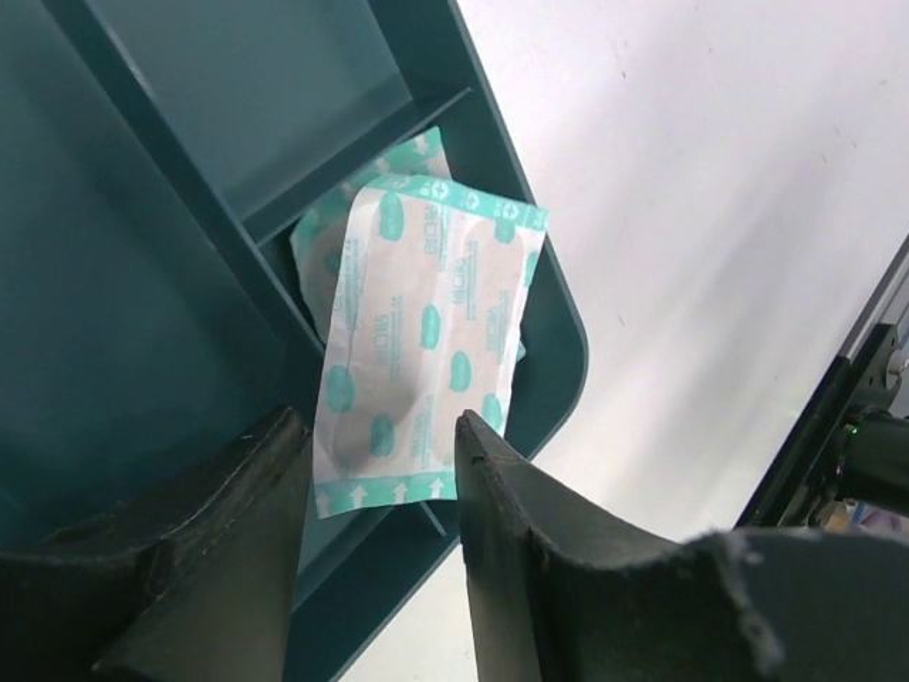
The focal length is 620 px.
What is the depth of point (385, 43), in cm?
17.1
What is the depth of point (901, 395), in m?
0.492
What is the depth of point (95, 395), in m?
0.144
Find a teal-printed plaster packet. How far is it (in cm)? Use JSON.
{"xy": [442, 242], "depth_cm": 16.0}
